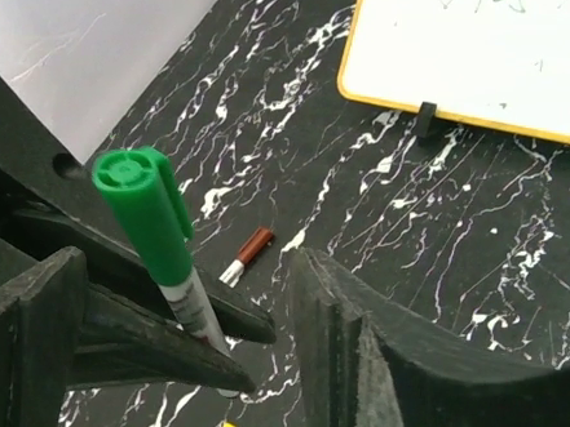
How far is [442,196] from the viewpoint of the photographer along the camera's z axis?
491 mm

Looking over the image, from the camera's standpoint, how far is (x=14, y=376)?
0.090 meters

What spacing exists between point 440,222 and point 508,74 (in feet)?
0.429

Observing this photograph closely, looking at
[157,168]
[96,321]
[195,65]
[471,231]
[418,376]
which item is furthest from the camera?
[195,65]

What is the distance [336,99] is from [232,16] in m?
0.293

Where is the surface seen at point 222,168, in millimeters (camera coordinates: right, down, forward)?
(-71, -51, 628)

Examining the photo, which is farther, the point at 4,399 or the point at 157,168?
the point at 157,168

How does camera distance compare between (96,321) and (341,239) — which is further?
(341,239)

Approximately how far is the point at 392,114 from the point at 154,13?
43.7 cm

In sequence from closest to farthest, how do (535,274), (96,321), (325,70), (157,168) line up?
(157,168)
(96,321)
(535,274)
(325,70)

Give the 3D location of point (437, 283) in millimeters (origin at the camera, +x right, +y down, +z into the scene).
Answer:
(115, 53, 448)

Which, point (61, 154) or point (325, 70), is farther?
point (325, 70)

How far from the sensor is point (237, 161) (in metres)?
0.624

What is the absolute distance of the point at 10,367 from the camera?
8.8cm

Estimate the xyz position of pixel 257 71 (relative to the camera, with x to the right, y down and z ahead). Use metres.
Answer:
(-0.036, -0.181, 0.707)

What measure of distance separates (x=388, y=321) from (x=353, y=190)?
1.457 feet

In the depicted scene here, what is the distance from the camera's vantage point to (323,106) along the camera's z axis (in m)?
0.618

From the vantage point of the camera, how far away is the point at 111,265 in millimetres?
162

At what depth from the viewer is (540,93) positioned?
45.4 centimetres

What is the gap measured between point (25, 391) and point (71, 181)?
74 mm

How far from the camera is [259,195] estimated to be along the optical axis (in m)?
0.580

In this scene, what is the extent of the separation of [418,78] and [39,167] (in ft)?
1.401

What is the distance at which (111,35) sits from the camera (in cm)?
77.1
